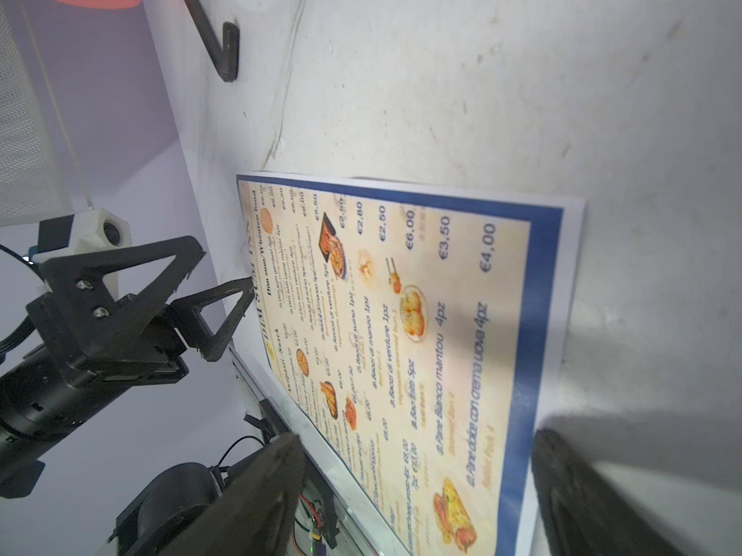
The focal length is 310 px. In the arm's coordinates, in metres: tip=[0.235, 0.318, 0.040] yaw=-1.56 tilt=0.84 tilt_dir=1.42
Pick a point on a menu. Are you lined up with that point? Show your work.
Menu: pixel (403, 279)
Spot straight below the gripper: (480, 399)
Offset right in the picture ≈ -0.041 m
Offset up in the picture ≈ 0.032 m
Picture right, in the arm's axes = (cos(yaw), sin(yaw)) = (cos(-1.56), sin(-1.56)) = (0.011, -1.000)
Picture up, in the arm's axes = (-sin(yaw), cos(yaw)) = (1.000, 0.011)
Move = offset right × picture right + offset up × picture up = -0.041 × (0.011, -1.000) + 0.032 × (1.000, 0.011) = (0.032, 0.041) m
Target = tip + move = (0.235, 0.318) + (0.032, 0.041) = (0.267, 0.359) m
Distance to move = √(0.032² + 0.041²) = 0.052 m
Lined up (within 0.02 m)? 0.052 ≥ 0.02, so no
